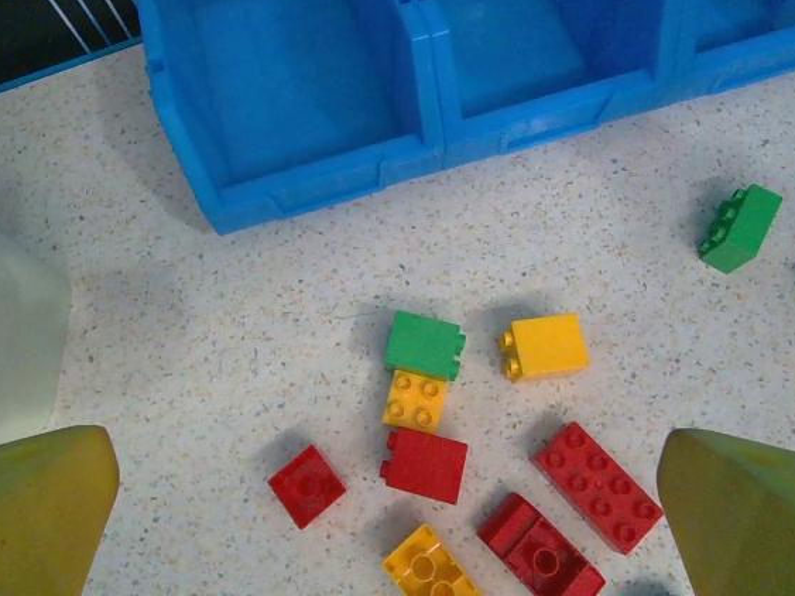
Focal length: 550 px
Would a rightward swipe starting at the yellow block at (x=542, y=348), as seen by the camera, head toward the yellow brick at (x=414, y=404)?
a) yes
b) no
b
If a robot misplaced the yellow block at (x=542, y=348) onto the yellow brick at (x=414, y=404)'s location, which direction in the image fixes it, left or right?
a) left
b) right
b
